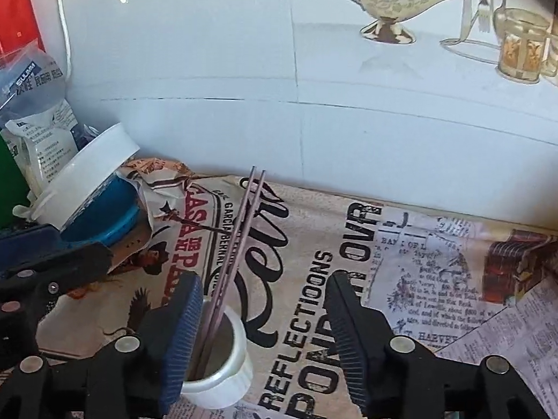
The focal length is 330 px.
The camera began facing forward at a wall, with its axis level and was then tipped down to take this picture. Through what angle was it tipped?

44 degrees.

